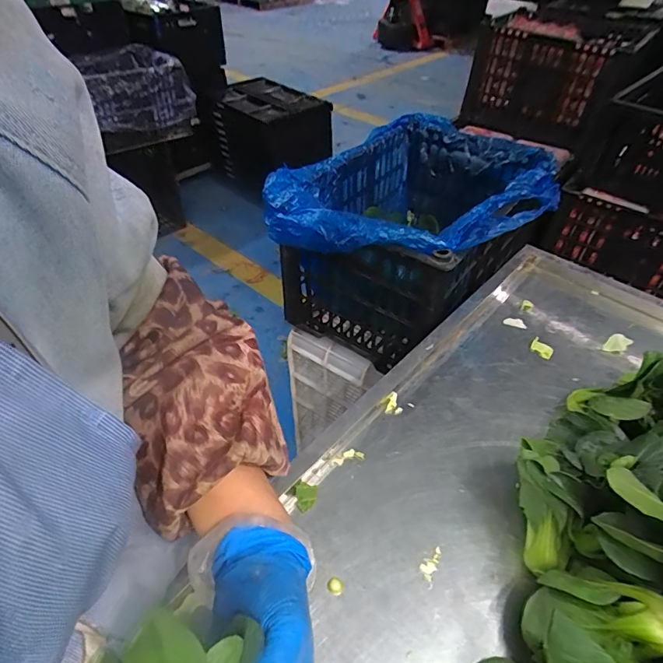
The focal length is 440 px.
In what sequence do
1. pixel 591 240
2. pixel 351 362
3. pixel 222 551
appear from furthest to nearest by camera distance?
pixel 591 240
pixel 351 362
pixel 222 551

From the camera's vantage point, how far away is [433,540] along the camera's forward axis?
396mm

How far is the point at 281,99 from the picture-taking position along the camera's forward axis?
2.01 meters

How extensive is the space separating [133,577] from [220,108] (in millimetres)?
2194

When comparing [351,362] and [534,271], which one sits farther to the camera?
[351,362]

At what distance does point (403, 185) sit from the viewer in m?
1.02

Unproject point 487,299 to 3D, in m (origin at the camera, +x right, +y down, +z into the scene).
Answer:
(0.217, -0.045, 0.614)

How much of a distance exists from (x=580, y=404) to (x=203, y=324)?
39.3 cm

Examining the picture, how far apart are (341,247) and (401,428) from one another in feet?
1.00

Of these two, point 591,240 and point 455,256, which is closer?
point 455,256

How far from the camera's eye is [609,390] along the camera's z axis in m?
0.45

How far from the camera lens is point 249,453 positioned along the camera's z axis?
0.28 m

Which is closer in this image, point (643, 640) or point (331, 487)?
point (643, 640)

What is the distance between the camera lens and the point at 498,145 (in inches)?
34.07

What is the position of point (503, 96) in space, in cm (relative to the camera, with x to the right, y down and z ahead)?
(56.1, -77.0, 144.4)

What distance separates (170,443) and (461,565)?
0.27 metres

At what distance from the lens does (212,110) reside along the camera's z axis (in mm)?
2127

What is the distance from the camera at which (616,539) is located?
0.31m

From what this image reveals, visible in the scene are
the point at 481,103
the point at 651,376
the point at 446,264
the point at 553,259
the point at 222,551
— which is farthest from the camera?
the point at 481,103

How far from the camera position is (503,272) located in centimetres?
63.8

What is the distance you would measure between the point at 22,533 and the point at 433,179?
39.89 inches

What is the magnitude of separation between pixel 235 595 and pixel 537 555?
0.26 meters

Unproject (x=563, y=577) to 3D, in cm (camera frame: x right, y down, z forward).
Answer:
(17.3, 18.3, 33.0)
